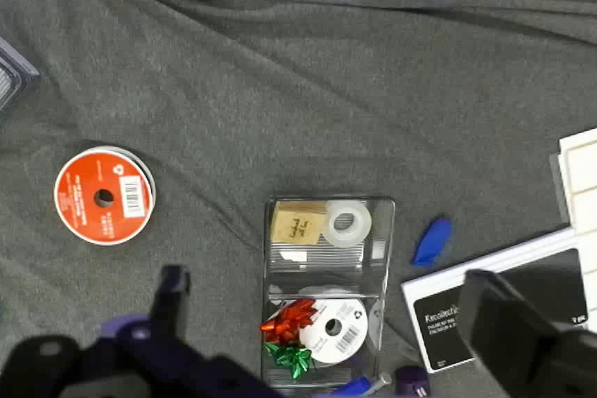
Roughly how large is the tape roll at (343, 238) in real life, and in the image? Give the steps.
Physical span ≈ 5.2 cm
Edge pixels: (347, 200), (347, 246)
Span in the image = 246 - 200 = 46 px
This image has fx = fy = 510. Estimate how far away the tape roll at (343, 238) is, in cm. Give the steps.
Depth = focal length · physical span / span in the image = 510 · 5.2 / 46 = 57.7 cm
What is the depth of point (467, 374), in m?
0.624
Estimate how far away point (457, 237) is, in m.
0.572
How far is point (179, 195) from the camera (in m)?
0.552
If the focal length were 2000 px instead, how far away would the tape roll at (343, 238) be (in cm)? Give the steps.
Depth = focal length · physical span / span in the image = 2000 · 5.2 / 46 = 226.1 cm
